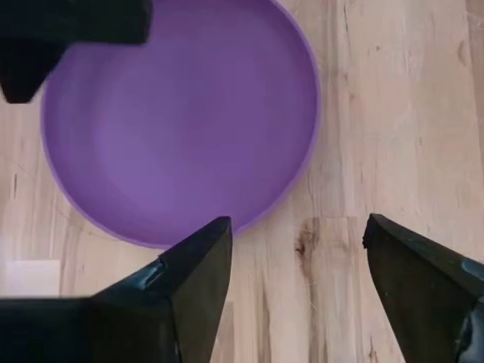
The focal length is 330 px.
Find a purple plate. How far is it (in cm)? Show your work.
Pixel: (180, 115)
Opposite edges: (42, 123), (317, 123)
Span in pixels = 317 - 42 = 275 px
Actual span ≈ 19.5 cm
Depth = focal length · actual span / span in pixels = 330 · 19.5 / 275 = 23.4 cm
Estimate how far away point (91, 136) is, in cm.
24.6
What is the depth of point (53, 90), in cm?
23.6
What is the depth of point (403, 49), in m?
0.237
